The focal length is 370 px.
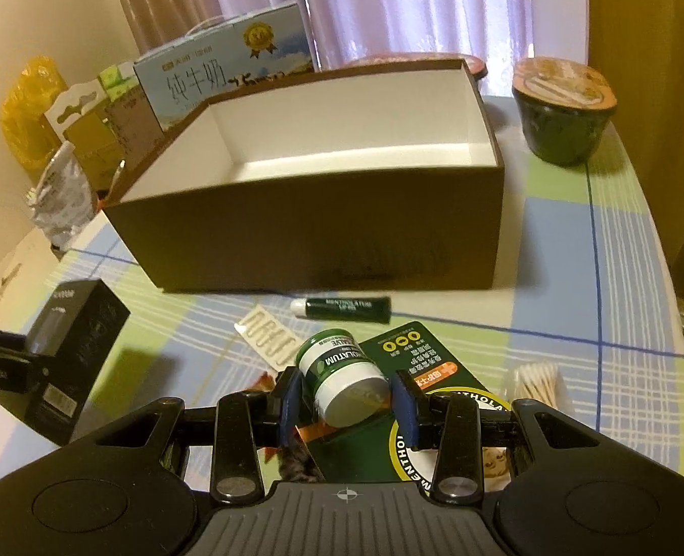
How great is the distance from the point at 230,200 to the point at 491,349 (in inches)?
8.54

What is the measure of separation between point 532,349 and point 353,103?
1.131 feet

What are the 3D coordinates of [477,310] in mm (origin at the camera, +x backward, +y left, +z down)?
(-281, -106, 25)

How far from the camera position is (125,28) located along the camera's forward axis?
1449mm

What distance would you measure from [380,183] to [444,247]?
6.9 centimetres

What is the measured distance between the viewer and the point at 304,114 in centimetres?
44.9

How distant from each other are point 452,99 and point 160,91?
1.446 feet

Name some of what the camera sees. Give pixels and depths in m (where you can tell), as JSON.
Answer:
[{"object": "dark green tube", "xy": [342, 308], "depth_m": 0.301}, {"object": "small green-and-white Mentholatum jar", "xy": [342, 377], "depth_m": 0.127}, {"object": "storage box", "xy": [317, 241], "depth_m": 0.274}, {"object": "white strip", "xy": [266, 339], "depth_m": 0.254}, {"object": "milk carton", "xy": [225, 68], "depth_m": 0.505}, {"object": "green Mentholatum pack", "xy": [427, 356]}]

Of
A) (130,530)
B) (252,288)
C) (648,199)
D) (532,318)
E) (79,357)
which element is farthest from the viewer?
(648,199)

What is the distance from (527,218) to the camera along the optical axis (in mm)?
334

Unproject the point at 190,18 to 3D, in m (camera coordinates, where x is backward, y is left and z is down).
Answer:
(-1.319, 0.693, -1.185)

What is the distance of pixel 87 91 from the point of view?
3.928ft

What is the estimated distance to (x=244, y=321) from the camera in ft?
0.870

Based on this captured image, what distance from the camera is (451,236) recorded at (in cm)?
25.0

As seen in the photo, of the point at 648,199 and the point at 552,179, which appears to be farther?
the point at 648,199

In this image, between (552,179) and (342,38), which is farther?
(342,38)

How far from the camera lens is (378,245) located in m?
0.269

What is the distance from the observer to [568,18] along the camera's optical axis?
48.8 centimetres
